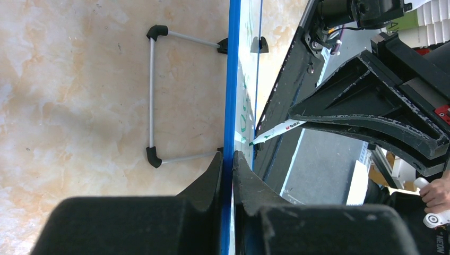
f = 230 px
Input: What lateral correction lines the TCP up with the white marker at (290, 124)? Roughly is fine.
Output: For the white marker at (290, 124): 6 centimeters right.
Input: tcp to the white marker at (290, 124) along the approach axis, how far
Roughly is fine.
Output: 7 centimeters or so.
